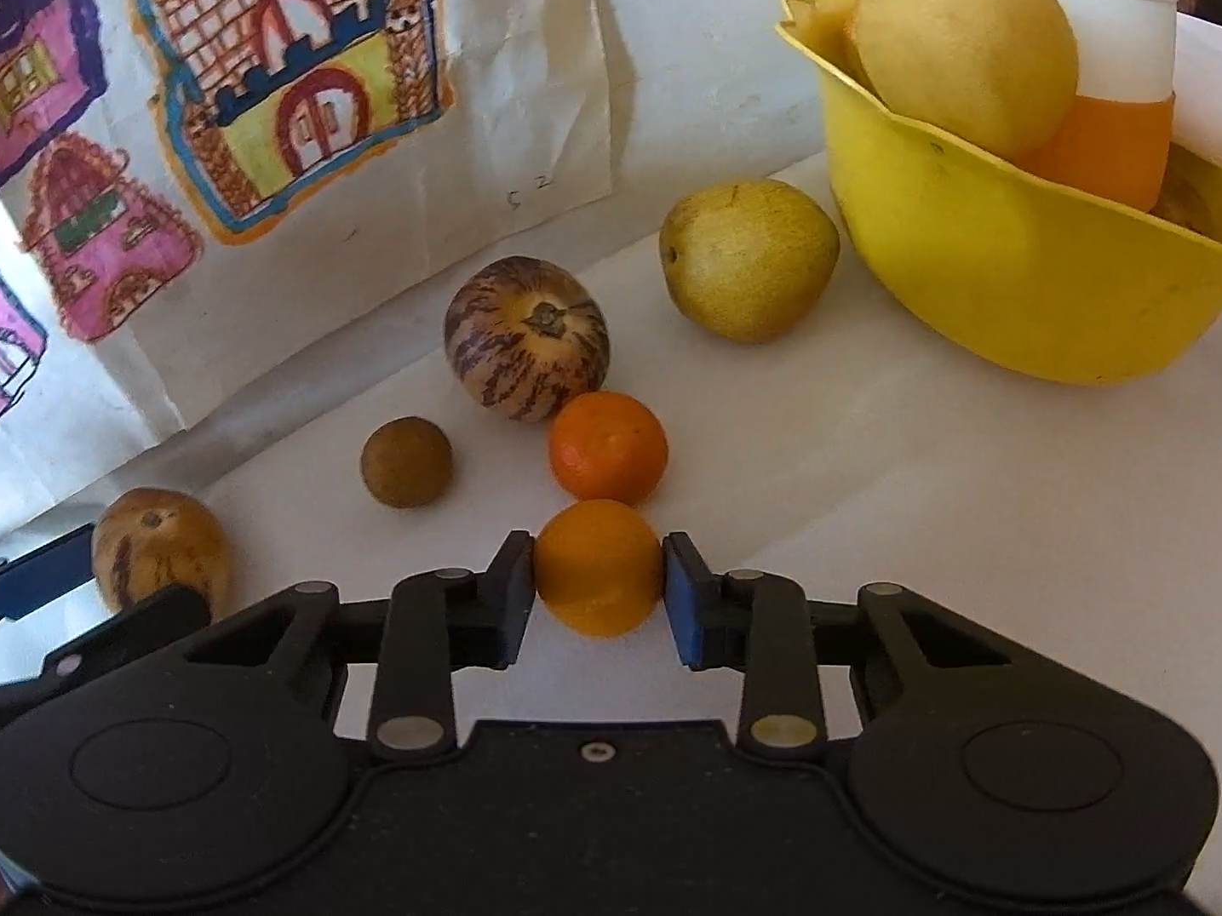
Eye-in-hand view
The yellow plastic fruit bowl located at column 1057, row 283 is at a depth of 13.6 cm.
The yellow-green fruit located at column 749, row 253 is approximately 5.6 cm in width.
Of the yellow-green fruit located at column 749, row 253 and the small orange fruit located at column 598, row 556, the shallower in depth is the small orange fruit.
